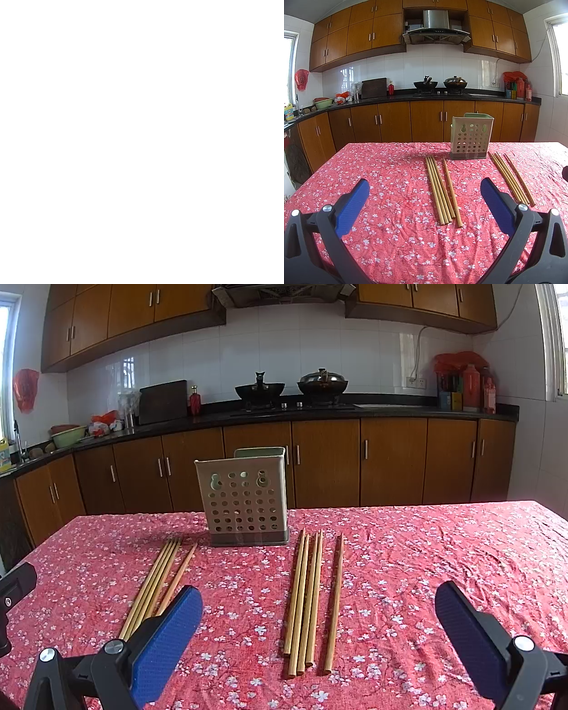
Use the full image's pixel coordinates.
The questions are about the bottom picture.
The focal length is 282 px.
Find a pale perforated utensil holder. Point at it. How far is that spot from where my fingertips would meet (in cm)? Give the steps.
Where the fingertips would meet: pixel (322, 582), depth ≈ 12.9 cm
Pale perforated utensil holder: pixel (245, 497), depth ≈ 41.0 cm
Forward = object depth - fingertip depth = 41.0 - 12.9 = 28.1 cm
Right of the fingertips ≈ -11.1 cm
Down from the fingertips ≈ -4.9 cm
Straight-line distance = √(forward² + right² + down²) = √(28.1² + (-11.1)² + (-4.9)²) = 30.6 cm
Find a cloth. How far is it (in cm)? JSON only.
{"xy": [502, 574], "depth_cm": 33.5}
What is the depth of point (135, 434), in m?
1.39
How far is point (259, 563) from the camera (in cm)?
39.7
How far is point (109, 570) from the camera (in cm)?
35.3
